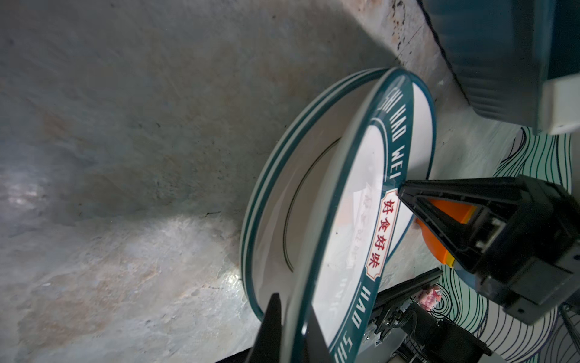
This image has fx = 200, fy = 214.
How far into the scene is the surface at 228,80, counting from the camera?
Roughly 10 cm.
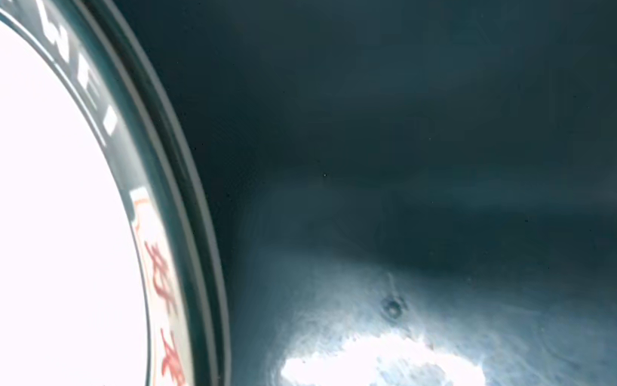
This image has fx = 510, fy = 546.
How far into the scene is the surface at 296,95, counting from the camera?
Roughly 11 cm.
